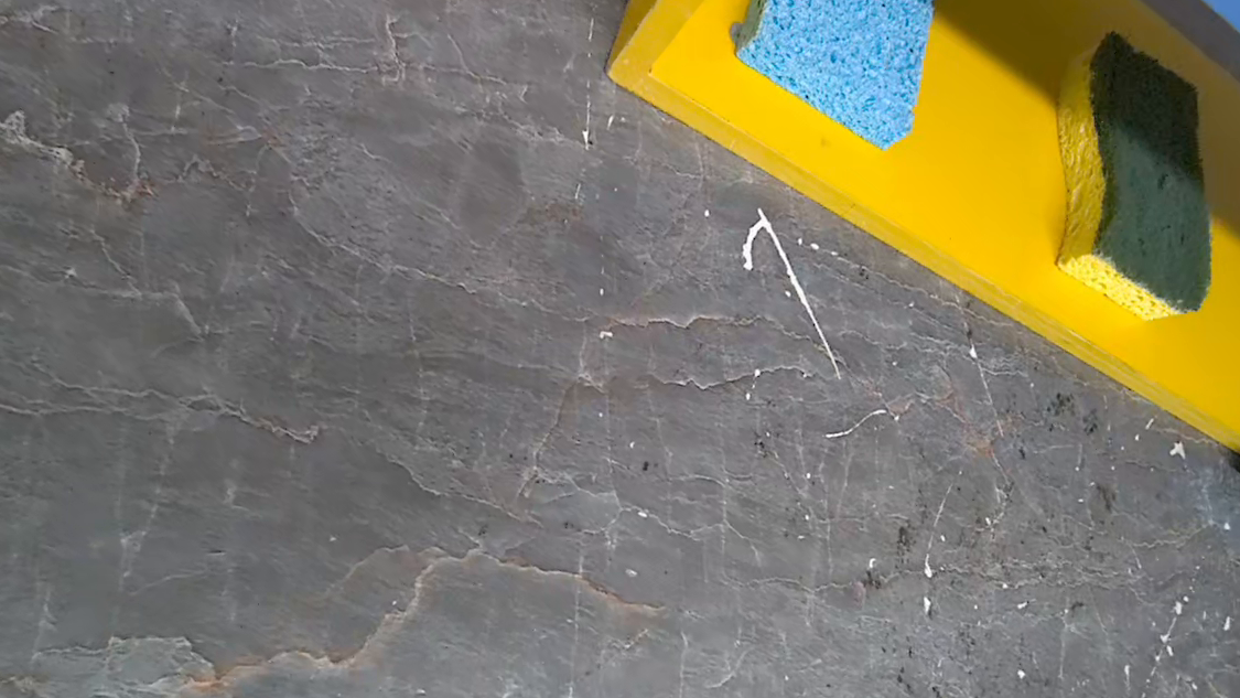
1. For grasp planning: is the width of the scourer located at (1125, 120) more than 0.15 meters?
No.
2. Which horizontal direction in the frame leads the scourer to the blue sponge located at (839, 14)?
left
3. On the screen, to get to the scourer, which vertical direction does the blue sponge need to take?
down
